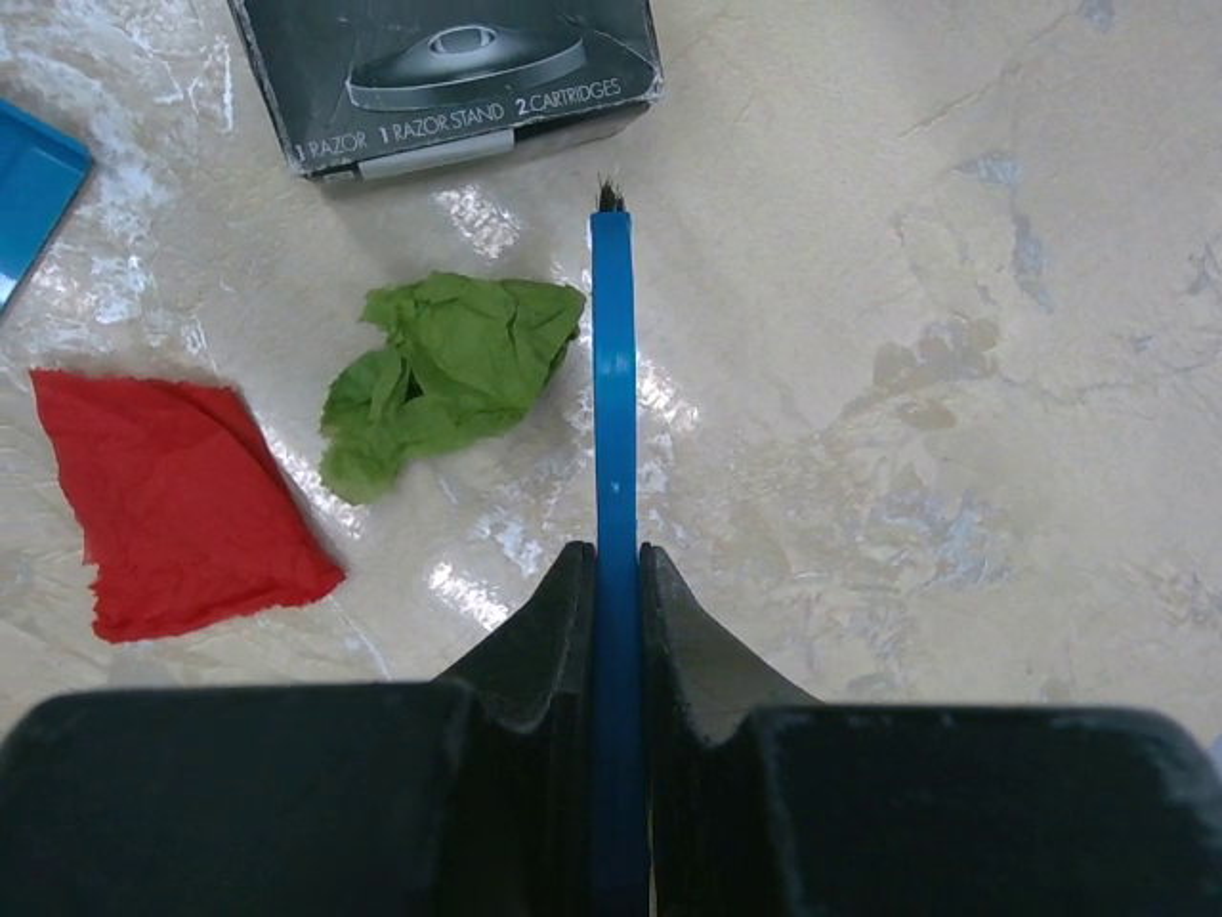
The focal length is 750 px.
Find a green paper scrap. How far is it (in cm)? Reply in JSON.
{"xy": [472, 352], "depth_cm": 21.4}
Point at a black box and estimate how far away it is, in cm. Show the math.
Pixel: (379, 86)
Endpoints: (262, 89), (659, 89)
Size in pixels = 659 − 262 = 397 px
Physical size ≈ 9.7 cm
Depth = focal length × physical size ÷ size in pixels = 750 × 9.7 ÷ 397 = 18.3 cm
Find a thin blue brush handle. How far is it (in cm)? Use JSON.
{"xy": [617, 845], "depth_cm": 11.0}
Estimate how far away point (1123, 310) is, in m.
0.32
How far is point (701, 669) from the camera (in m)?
0.09
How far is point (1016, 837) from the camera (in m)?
0.03
